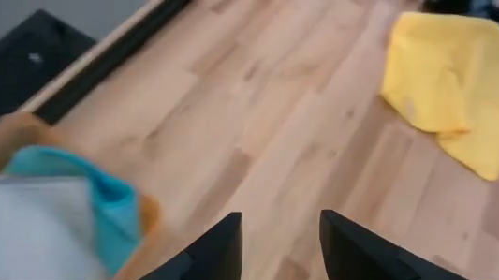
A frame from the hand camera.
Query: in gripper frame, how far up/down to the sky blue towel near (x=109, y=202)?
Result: For the arm to point straight at the sky blue towel near (x=109, y=202), its up/down shift in the end effector's frame is 6.7 cm down.
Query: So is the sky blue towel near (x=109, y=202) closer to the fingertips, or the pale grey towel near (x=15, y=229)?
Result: Of the sky blue towel near (x=109, y=202) and the pale grey towel near (x=15, y=229), the manipulator's fingertips sit nearer to the sky blue towel.
